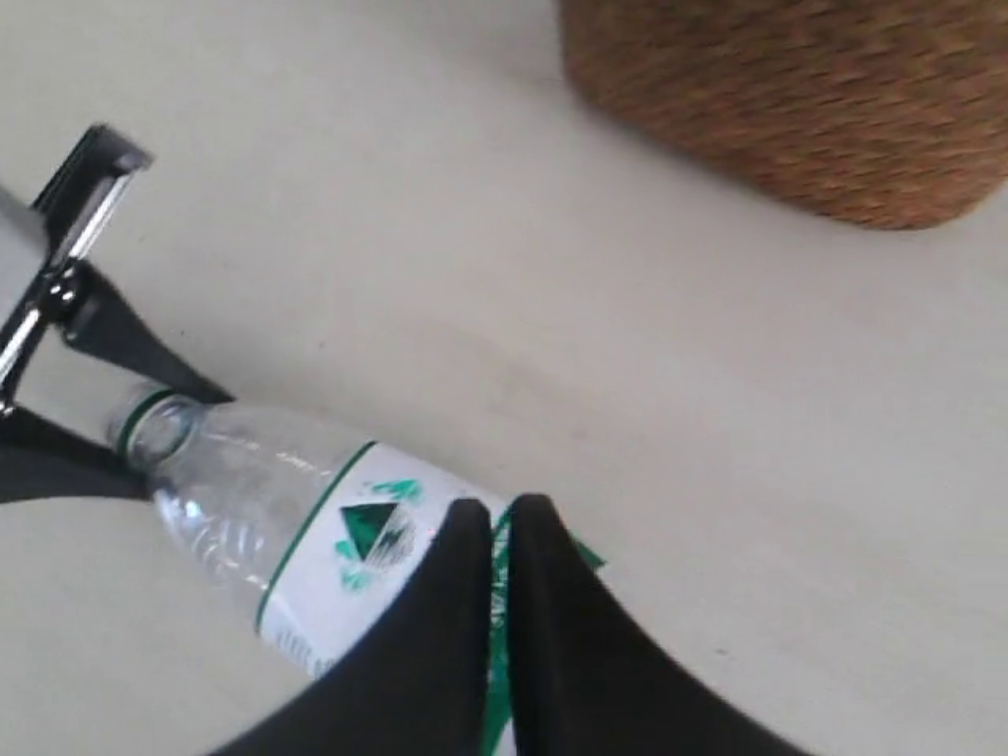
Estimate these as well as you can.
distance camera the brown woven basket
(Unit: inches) Approximately 8.7 inches.
